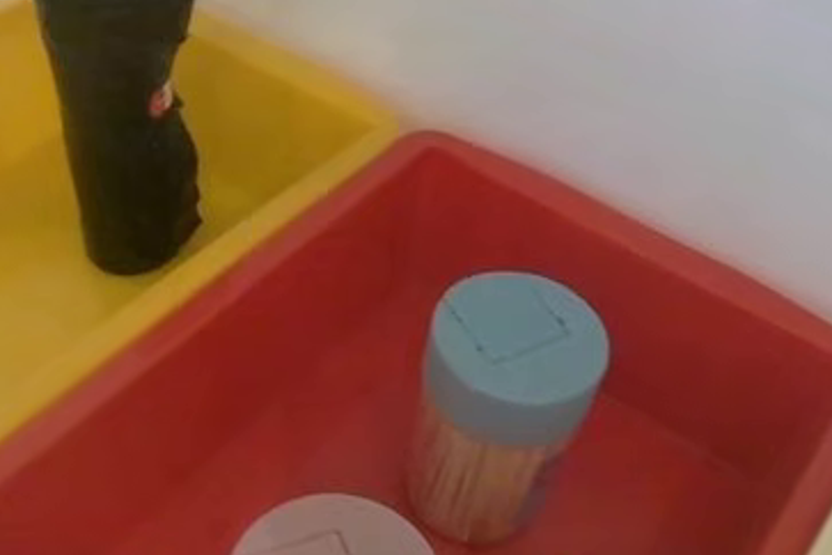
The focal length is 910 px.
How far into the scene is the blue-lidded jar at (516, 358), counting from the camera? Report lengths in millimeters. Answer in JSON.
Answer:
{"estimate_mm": 246}
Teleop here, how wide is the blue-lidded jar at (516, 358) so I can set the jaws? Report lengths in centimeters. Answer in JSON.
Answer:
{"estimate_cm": 4.4}
